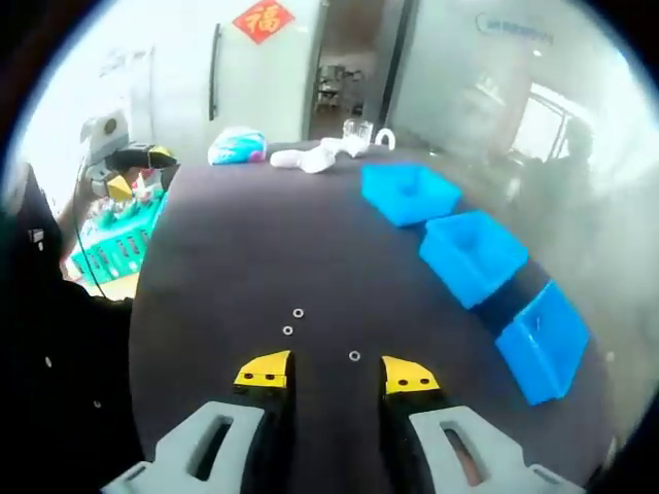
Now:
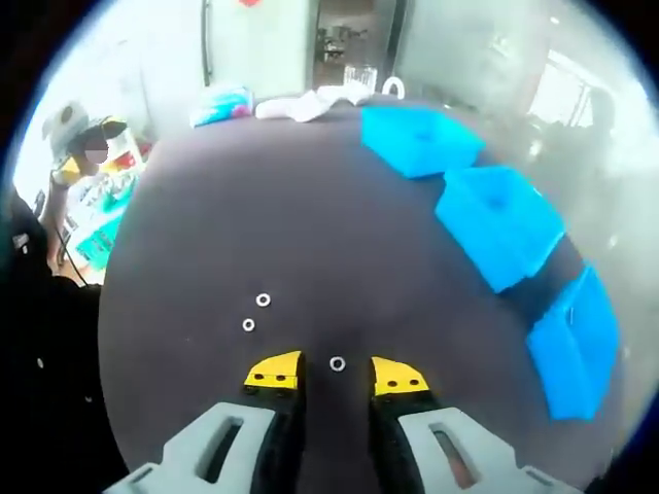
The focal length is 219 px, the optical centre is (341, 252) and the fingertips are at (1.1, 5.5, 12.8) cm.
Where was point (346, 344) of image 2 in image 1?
[358, 345]
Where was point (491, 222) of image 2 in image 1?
[463, 260]
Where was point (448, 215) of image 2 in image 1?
[429, 256]
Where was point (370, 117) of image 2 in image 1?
[368, 173]
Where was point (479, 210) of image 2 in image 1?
[449, 251]
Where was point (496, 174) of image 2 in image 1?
[468, 220]
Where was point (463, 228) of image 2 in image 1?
[440, 265]
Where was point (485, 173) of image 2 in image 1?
[458, 220]
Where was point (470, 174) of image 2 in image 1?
[445, 222]
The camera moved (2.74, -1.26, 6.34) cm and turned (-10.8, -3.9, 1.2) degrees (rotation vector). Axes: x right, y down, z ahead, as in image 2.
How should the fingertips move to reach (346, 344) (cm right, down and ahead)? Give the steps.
Same point in image 1: (358, 345)
Lens distortion: small
Corrected for the turn = (358, 345) rotated by (10.8, 3.9, -1.2) degrees = (373, 299)
Parallax in y = 299 - 344 = -45 px
Pixels from centre = 299 - 252 = 47 px
Depth = (focal length * move down - pixels from centre * move ahead) / parallax = (219 * (-1.26) - 47 * 6.34) / (-45) = (-275.94 - 297.98) / (-45) = -573.92 / (-45) = 12.8 cm
Right of the camera ≈ 0.3 cm
Down from the camera ≈ 5.7 cm
Offset = (right, down, depth) - fingertips = (0.3, 5.7, 12.8) - (1.1, 5.5, 12.8) = (-0.8, 0.2, 0.0) cm
Would the fingertips close on that exact spot? yes
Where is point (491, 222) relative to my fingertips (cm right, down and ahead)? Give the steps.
Same point in image 1: (463, 260)
Lens distortion: too large to triangulate
Depth by eye ≈ 14.5 cm
Right of the camera ≈ 12.2 cm
Down from the camera ≈ -2.4 cm
Offset = (right, down, depth) - fingertips = (12.2, -2.4, 14.5) - (1.1, 5.5, 12.8) = (11.1, -7.9, 1.7) cm
Would the fingertips close on that exact spot? no
